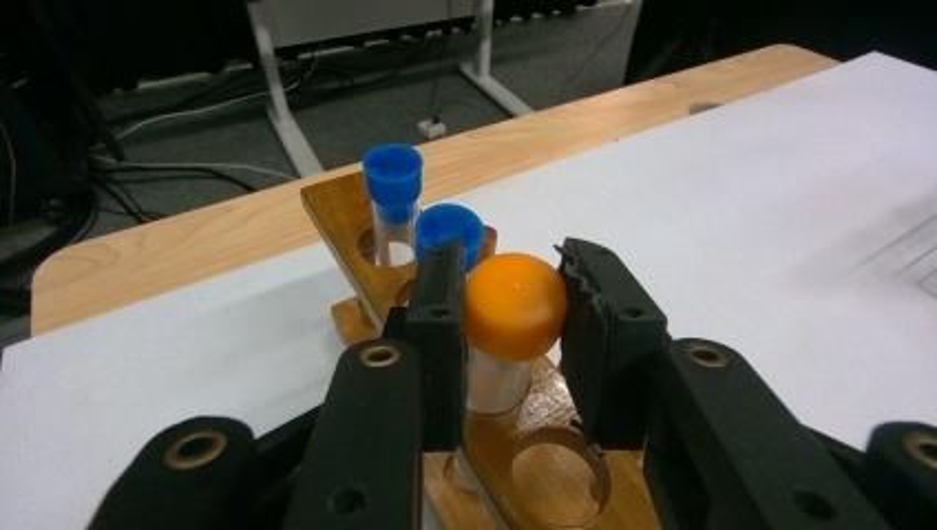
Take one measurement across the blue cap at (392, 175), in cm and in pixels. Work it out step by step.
True size: about 1.8 cm
Edge pixels: (392, 144), (392, 208)
Size in the image = 208 - 144 = 64 px
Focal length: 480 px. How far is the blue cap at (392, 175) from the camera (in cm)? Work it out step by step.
Distance = focal length * true size / size in the image = 480 * 1.8 / 64 = 13.5 cm
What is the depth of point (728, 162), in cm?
36.6
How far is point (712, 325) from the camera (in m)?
0.254
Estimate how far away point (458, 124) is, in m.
1.624
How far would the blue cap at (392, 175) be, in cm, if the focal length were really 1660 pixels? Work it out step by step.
Distance = focal length * true size / size in the image = 1660 * 1.8 / 64 = 46.7 cm
